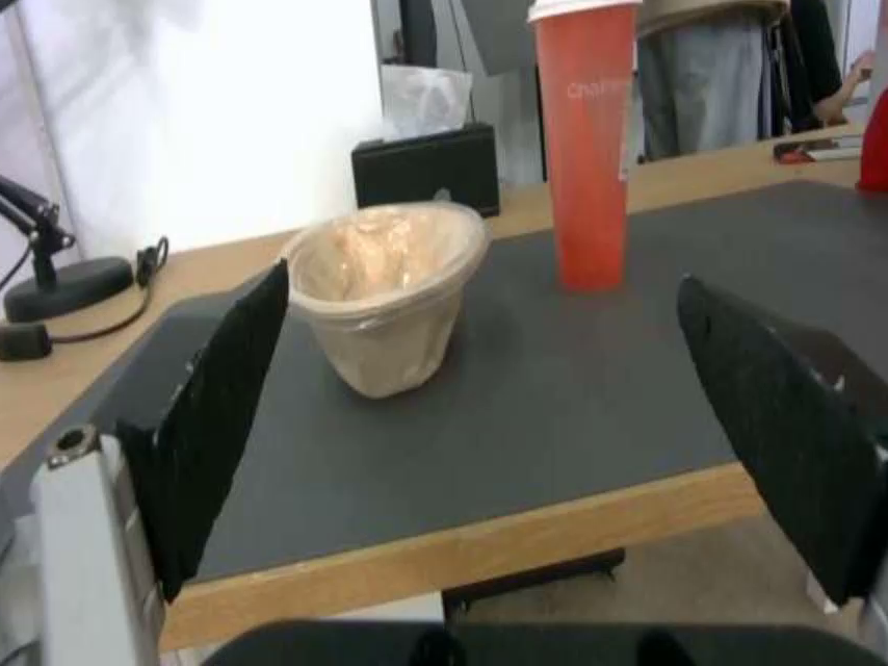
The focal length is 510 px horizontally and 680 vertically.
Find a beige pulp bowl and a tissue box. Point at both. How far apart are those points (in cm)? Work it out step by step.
Beige pulp bowl: at (379, 274), depth: about 43.2 cm
Tissue box: at (451, 164), depth: about 67.8 cm
Gap across the image: about 13.6 cm
Depth gap = 67.8 - 43.2 = 24.6 cm
Total distance = sqrt(gap across the image^2 + depth gap^2) = sqrt(13.6^2 + 24.6^2) = 28.1 cm
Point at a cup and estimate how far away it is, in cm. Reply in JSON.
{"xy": [583, 14], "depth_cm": 36.3}
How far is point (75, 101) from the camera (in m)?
0.773
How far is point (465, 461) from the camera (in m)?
0.276
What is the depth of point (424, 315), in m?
0.297
